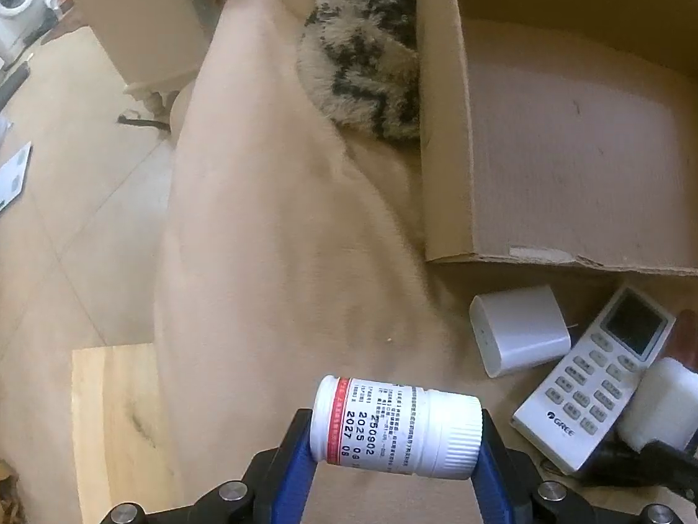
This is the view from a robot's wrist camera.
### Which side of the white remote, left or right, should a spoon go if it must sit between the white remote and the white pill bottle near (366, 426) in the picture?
left

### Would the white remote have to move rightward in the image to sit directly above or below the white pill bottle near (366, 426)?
no

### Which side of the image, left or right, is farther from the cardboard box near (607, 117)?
left

